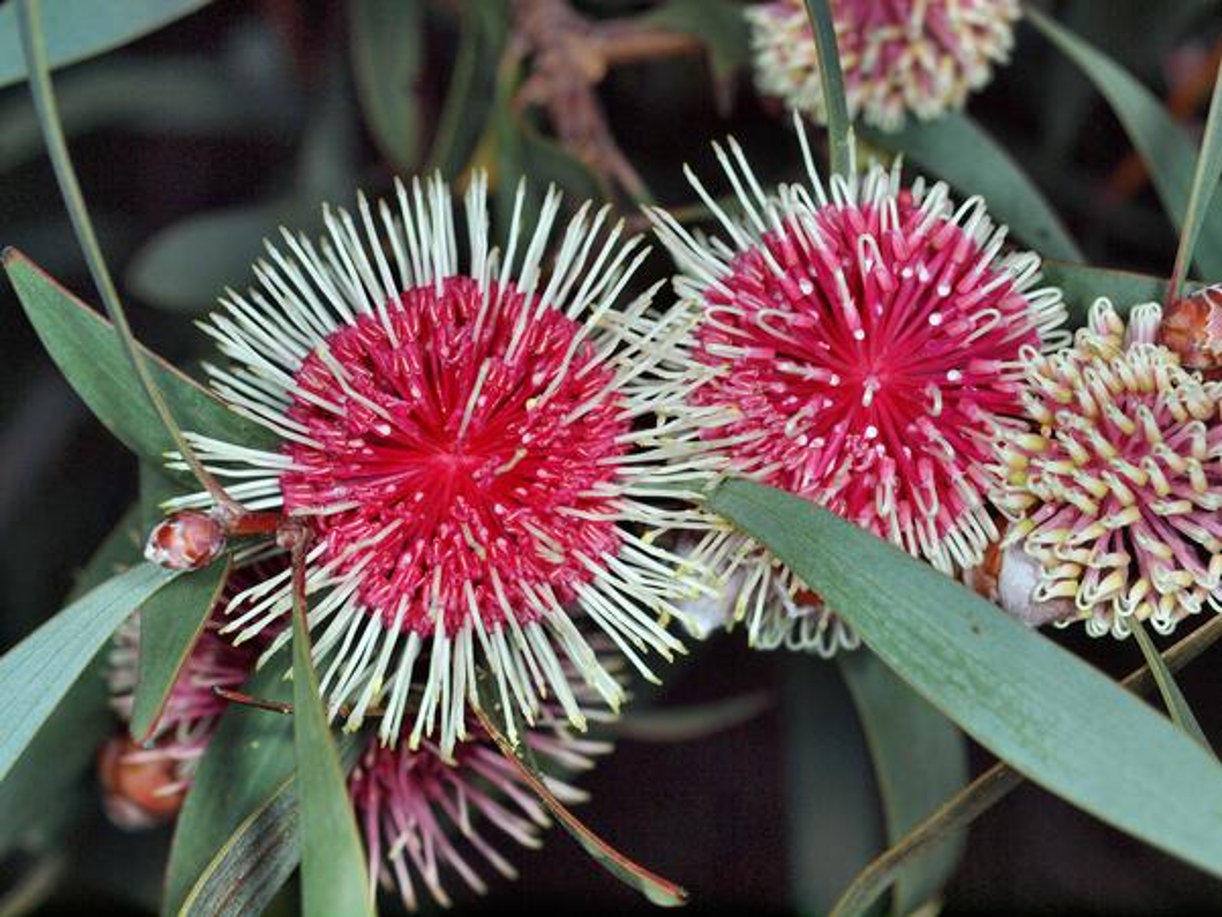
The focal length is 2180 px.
Which has the larger distance to the camera, the green leaf at pixel (983, 177) or the crimson flower center at pixel (869, 367)? Answer: The green leaf
distance camera the flower bud at pixel (137, 785)
I need it in centimetres. Answer: 27.2 centimeters
From where this photo was taken, how far away is the seed capsule at pixel (186, 541), in centimetres? Answer: 21.1 centimeters
How much distance separates the camera from the hakea flower at pixel (458, 454), in centimetres? Answer: 22.2 centimeters
Looking at this photo, what's the depth of the point at (611, 413), in centimetres? Answer: 22.6 centimeters
Determine the distance from the hakea flower at pixel (458, 454) to the crimson flower center at pixel (869, 367). I need it in centimetres. Answer: 4.3 centimeters
Compute the depth of the point at (588, 554) in camera coordinates. I need it in centimetres. Answer: 22.4 centimeters
